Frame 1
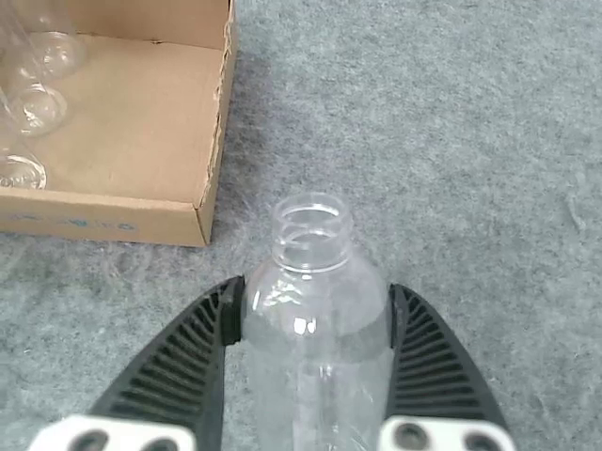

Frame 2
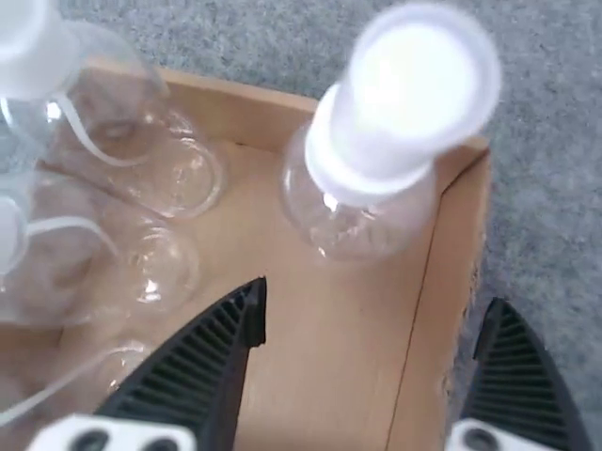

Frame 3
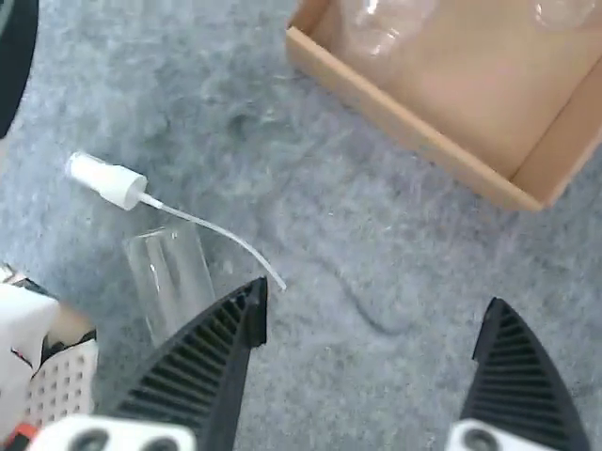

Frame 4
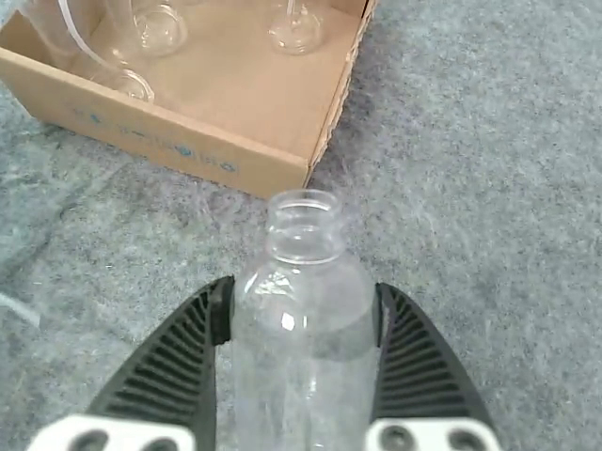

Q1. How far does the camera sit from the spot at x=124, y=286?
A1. Roughly 8.9 in

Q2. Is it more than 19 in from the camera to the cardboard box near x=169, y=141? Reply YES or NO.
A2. NO

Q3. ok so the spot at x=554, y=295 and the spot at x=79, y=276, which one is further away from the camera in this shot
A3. The spot at x=554, y=295

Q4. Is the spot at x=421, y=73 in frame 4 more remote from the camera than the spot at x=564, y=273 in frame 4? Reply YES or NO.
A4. YES

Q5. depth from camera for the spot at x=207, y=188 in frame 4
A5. Roughly 10.0 in

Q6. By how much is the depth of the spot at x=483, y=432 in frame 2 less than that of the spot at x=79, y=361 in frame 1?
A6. 6.1 in

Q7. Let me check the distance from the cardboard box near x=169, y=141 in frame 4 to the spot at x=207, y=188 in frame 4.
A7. Roughly 1.7 in

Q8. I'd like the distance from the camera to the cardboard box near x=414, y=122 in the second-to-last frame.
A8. Roughly 8.7 in

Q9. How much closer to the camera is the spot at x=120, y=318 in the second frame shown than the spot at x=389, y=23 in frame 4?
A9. 5.2 in

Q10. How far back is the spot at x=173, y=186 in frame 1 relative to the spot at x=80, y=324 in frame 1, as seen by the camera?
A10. Roughly 2.0 in

